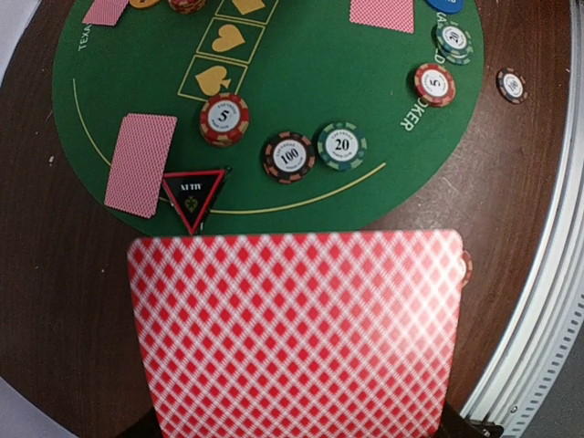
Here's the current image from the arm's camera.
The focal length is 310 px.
Prompt: Less than 5 inches from the camera: is that where point (237,129) is? Return a boolean.
Response: false

Prompt: Distance of the face-down card at (141,164) from the lens? [inches]
Response: 9.7

Prompt: what is distance of the triangle marker at (192,195) to the camera
[inches]
Response: 9.7

Prompt: How far apart, point to point, are the face-down card at (141,164) and the triangle marker at (192,195)? [inches]
Response: 2.4

Prompt: I need to know if point (343,109) is closer than 20 inches to the camera. Return a boolean.
Response: true

